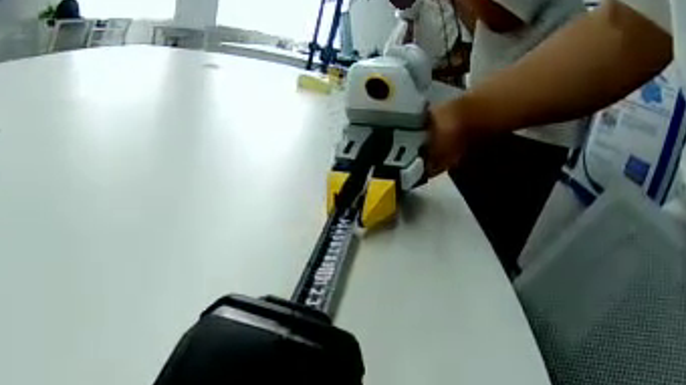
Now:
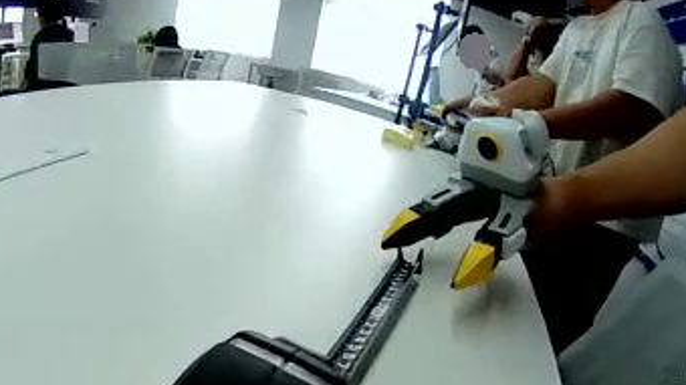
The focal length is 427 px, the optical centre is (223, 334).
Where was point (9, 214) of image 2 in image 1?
out of view
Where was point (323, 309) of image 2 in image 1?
[272, 261]
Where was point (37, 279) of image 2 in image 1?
out of view
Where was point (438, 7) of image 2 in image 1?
out of view
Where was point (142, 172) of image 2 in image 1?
[58, 142]
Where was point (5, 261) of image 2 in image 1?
out of view
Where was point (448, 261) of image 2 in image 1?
hidden
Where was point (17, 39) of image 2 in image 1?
out of view
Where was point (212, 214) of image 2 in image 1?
[138, 176]
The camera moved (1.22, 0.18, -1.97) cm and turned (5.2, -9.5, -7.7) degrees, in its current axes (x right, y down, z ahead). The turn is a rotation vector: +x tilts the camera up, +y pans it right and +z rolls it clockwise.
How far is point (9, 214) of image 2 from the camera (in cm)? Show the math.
Same point in image 1: out of view, so can't triangulate
Depth ≈ 33.1 cm
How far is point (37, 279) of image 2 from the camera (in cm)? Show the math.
Same point in image 1: out of view, so can't triangulate
Depth ≈ 26.1 cm
